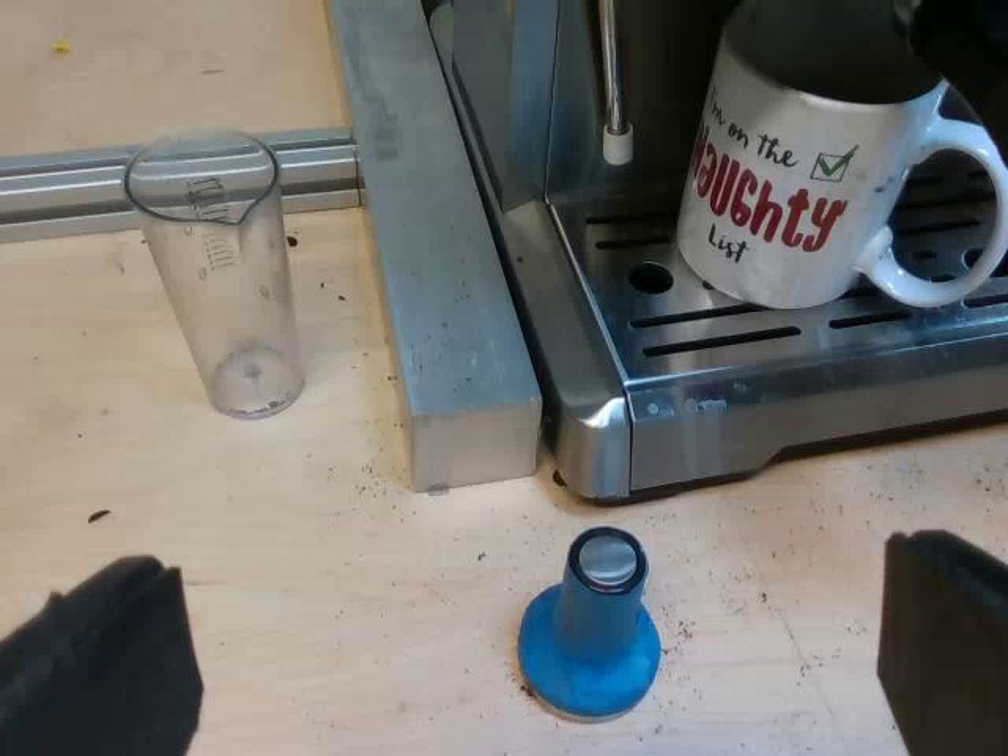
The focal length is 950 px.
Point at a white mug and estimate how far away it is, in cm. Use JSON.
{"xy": [819, 197], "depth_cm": 34.2}
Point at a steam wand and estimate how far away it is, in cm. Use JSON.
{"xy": [615, 95], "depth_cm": 38.3}
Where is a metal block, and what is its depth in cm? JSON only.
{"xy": [426, 252], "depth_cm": 40.1}
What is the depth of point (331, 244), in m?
0.474
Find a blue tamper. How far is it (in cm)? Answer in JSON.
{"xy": [594, 630], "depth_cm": 30.5}
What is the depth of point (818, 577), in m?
0.371
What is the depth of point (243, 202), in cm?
36.5
